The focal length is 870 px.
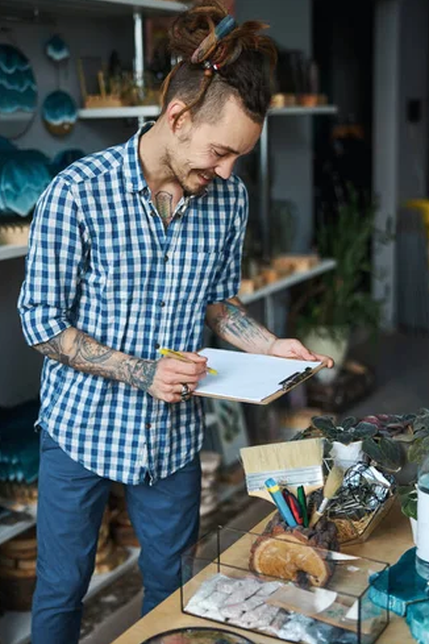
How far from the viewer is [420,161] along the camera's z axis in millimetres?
7138

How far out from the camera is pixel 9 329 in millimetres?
2994

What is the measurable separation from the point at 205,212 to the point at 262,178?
2126mm

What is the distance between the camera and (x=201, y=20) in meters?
1.76

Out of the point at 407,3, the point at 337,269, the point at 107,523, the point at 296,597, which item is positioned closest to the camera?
the point at 296,597

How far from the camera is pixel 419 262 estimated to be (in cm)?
658

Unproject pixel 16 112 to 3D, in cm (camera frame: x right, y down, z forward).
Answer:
(-66, -70, 292)

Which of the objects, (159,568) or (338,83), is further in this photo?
(338,83)

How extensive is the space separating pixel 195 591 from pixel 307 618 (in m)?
0.19

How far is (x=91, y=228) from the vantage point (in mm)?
1794

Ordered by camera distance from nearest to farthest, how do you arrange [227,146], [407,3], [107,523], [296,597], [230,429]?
1. [296,597]
2. [227,146]
3. [107,523]
4. [230,429]
5. [407,3]

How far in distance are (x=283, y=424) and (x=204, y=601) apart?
3061 mm

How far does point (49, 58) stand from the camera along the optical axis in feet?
9.97

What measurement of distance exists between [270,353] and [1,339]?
126 centimetres

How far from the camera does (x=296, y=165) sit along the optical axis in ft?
16.4

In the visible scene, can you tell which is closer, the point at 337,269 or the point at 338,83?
the point at 337,269

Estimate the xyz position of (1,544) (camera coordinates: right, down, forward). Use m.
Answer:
(-0.69, 0.72, 2.82)

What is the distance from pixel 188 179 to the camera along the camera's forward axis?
1.82 metres

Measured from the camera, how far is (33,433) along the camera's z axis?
276 centimetres

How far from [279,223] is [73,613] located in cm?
276

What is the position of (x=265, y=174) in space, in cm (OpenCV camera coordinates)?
(23, -68, 403)

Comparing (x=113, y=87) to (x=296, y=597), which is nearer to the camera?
(x=296, y=597)

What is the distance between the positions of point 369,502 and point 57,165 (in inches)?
65.5
